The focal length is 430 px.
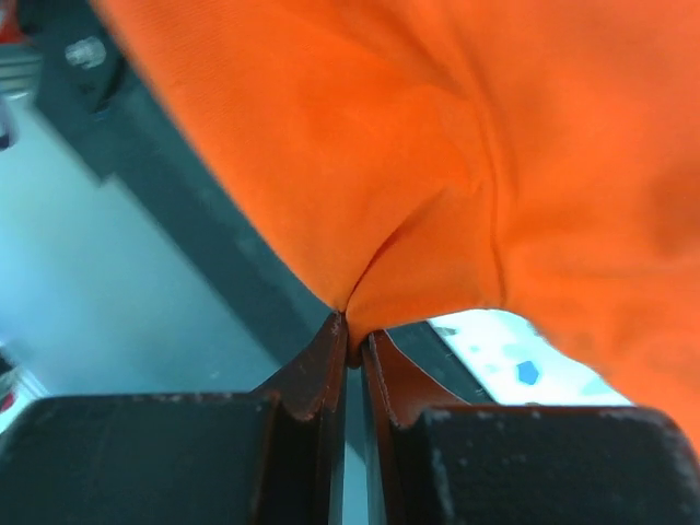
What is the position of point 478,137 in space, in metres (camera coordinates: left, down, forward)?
(-0.042, -0.046, 0.150)

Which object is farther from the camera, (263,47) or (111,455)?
(263,47)

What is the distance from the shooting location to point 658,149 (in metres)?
0.137

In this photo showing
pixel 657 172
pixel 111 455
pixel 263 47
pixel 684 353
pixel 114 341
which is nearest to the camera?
pixel 111 455

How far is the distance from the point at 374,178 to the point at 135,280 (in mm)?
249

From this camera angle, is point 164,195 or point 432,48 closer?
point 432,48

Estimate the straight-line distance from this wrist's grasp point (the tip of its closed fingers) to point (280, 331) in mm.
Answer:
124

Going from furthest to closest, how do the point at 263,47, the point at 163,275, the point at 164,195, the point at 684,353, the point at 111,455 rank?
the point at 163,275 > the point at 164,195 > the point at 684,353 > the point at 263,47 > the point at 111,455

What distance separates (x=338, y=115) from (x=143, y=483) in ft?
0.376

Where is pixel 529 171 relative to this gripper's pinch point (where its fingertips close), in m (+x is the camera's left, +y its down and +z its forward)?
(-0.061, -0.052, 0.001)

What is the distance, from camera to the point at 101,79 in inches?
8.90

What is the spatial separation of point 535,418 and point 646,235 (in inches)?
5.65

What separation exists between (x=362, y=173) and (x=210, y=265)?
164 millimetres

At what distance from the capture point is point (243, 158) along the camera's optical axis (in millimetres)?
116

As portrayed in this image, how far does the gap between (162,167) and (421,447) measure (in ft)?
0.822

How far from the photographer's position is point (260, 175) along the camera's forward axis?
11.9 centimetres

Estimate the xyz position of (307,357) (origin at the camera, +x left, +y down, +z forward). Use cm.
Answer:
(1.2, 2.0, 10.1)

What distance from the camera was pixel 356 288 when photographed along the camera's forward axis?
133mm

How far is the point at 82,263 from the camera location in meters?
0.333

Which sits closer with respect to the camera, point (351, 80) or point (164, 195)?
point (351, 80)

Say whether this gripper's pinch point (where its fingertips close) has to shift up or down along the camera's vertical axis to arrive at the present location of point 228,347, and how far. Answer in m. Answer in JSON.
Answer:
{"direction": "down", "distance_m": 0.036}

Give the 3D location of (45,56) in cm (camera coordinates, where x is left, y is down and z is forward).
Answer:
(17.5, -11.9, 23.7)

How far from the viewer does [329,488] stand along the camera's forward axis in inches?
2.48

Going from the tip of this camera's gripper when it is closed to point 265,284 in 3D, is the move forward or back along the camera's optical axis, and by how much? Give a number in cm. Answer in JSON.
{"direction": "forward", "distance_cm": 10.0}

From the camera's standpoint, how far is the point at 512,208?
156 mm

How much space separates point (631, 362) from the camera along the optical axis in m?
0.167
